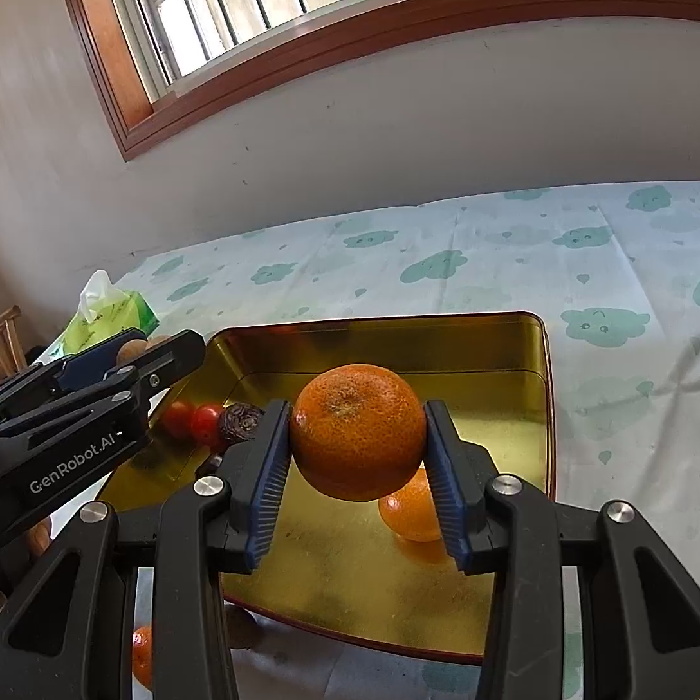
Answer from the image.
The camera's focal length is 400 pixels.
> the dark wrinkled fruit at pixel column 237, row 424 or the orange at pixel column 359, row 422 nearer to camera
the orange
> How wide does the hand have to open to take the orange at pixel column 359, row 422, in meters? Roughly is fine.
0.04 m
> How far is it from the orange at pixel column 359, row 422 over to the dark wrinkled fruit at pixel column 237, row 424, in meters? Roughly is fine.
0.16 m
